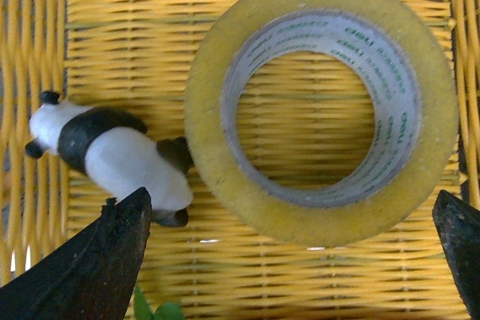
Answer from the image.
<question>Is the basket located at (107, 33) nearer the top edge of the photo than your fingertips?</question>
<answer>Yes.</answer>
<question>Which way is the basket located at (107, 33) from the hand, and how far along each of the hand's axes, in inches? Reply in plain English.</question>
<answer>Should be 3.7 in left, 1.0 in up and 4.4 in forward.</answer>
